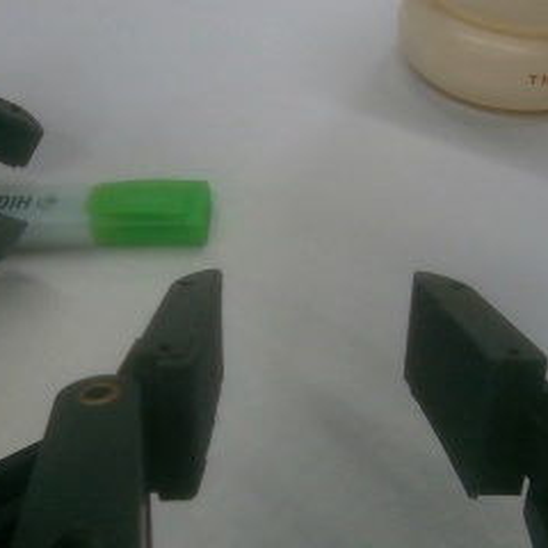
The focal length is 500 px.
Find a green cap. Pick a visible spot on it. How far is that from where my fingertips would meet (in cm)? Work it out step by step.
Where the fingertips would meet: at (309, 312), depth ≈ 11.2 cm
Green cap: at (149, 211), depth ≈ 17.1 cm
Forward = object depth - fingertip depth = 17.1 - 11.2 = 5.9 cm
Right of the fingertips ≈ -5.0 cm
Down from the fingertips ≈ -3.0 cm
Distance = √(forward² + right² + down²) = √(5.9² + (-5.0)² + (-3.0)²) = 8.3 cm
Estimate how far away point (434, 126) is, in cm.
20.6
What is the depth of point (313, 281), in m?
0.167
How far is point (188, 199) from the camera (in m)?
0.173
